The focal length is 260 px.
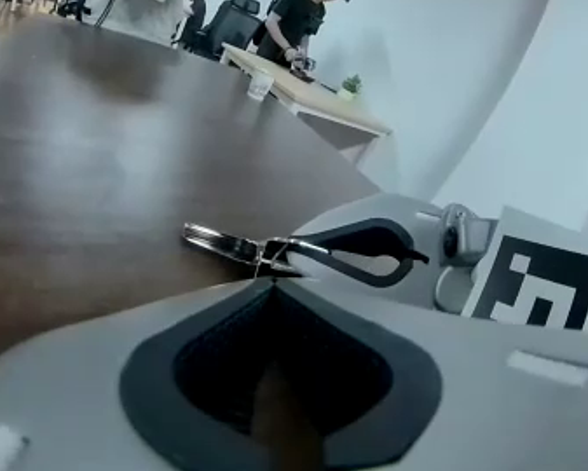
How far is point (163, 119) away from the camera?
0.36 m

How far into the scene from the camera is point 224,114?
1.611 feet

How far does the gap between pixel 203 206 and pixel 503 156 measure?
4.950 ft

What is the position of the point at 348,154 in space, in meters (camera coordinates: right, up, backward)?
(0.454, 0.649, -2.088)

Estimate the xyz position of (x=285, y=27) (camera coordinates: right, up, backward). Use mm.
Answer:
(-45, 1531, -1554)

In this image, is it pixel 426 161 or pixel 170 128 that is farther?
pixel 426 161

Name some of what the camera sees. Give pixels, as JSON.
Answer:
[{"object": "clip", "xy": [224, 239]}]

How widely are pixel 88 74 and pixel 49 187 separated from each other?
0.31 metres

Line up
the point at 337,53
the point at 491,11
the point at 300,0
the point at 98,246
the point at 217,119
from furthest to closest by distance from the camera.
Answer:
the point at 337,53
the point at 300,0
the point at 491,11
the point at 217,119
the point at 98,246

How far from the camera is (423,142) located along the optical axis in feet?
5.40

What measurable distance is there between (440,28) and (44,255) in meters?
2.19

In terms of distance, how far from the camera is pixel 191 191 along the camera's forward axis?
0.29m

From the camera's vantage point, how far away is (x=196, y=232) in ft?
0.79

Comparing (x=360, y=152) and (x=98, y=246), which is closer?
(x=98, y=246)

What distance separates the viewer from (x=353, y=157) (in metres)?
2.06

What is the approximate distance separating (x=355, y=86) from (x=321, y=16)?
2.078 ft

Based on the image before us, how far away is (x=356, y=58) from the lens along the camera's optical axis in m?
1.84

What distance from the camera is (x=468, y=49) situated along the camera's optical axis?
1265 mm
